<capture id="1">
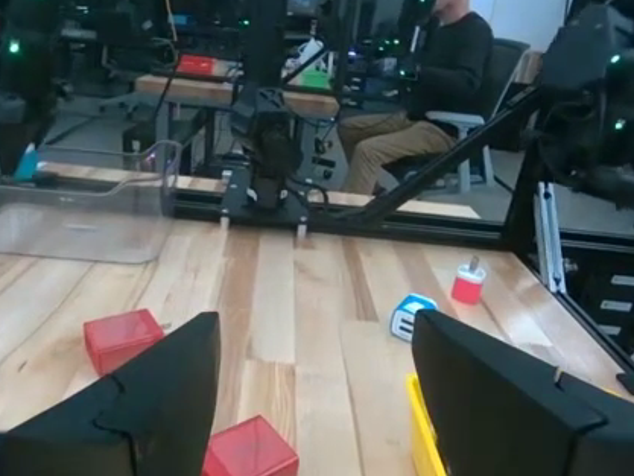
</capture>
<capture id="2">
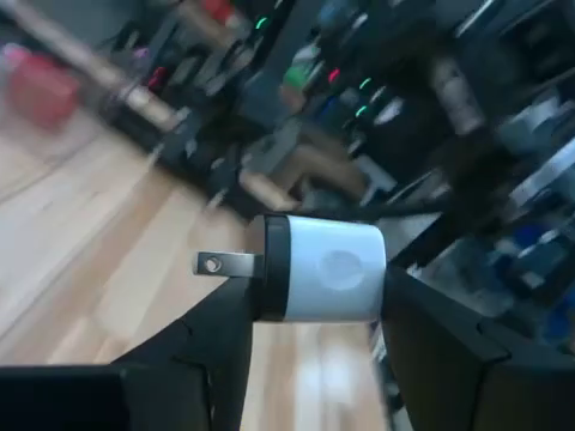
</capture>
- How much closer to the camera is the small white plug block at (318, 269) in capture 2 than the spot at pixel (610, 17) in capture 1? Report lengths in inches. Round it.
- 18 inches
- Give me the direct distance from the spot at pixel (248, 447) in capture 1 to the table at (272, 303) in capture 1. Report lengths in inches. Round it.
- 9 inches
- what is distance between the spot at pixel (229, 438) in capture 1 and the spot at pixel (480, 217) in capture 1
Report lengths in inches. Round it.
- 26 inches
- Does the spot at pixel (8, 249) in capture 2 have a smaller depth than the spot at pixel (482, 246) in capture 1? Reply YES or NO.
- YES
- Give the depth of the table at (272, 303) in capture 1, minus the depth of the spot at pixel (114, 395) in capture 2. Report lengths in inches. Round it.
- 19 inches
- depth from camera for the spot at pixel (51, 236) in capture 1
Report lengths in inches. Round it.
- 21 inches
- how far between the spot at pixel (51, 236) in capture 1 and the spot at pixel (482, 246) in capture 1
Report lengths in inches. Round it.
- 23 inches
